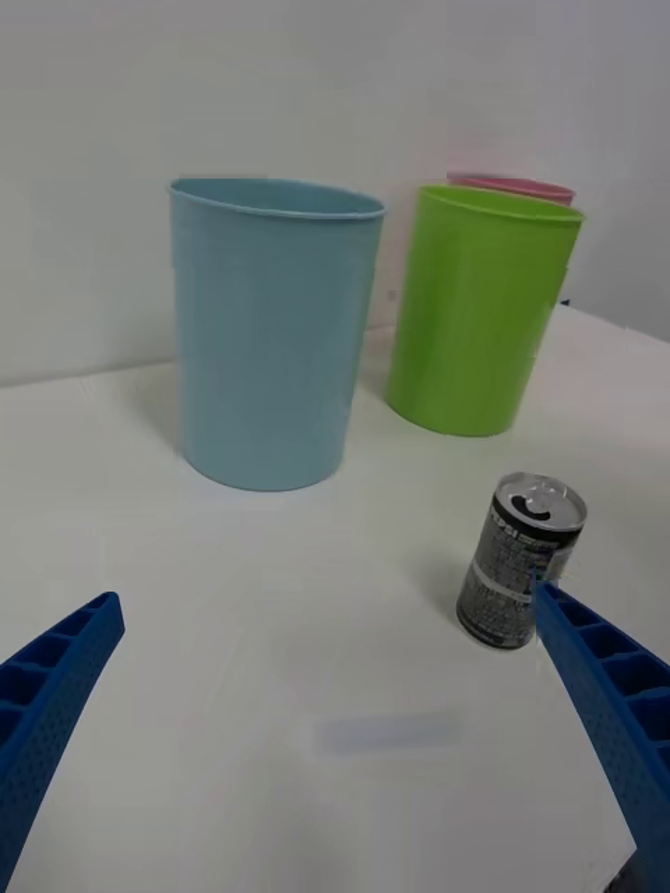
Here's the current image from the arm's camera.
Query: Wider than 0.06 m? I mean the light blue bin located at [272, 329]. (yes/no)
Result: Yes
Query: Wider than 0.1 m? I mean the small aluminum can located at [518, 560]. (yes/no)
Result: No
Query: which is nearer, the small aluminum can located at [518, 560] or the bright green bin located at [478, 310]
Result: The small aluminum can
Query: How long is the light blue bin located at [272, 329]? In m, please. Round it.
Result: 0.27 m
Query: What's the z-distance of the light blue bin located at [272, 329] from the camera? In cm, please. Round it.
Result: 38 cm
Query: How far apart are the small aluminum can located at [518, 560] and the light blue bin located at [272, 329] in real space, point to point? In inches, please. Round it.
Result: 9 in
